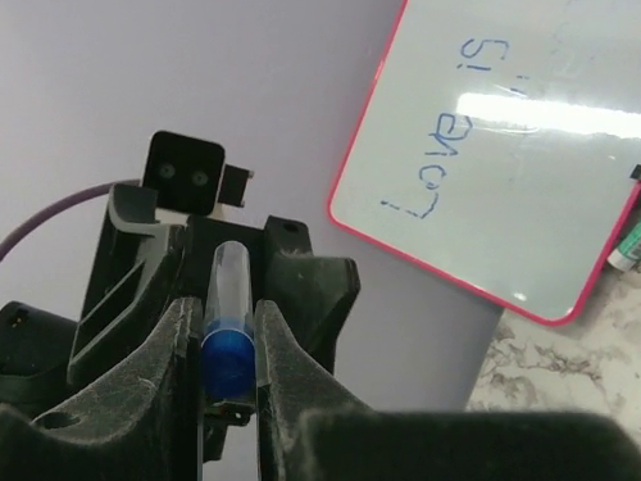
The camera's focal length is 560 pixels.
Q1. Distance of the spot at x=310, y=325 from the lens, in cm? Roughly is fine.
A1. ~19 cm

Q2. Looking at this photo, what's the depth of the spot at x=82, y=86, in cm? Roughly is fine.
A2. ~64 cm

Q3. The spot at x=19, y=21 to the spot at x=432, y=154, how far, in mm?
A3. ~507 mm

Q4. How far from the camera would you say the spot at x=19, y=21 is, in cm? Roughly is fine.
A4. ~62 cm

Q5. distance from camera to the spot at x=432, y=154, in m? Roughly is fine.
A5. ~0.63 m

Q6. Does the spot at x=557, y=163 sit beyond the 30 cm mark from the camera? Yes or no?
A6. yes

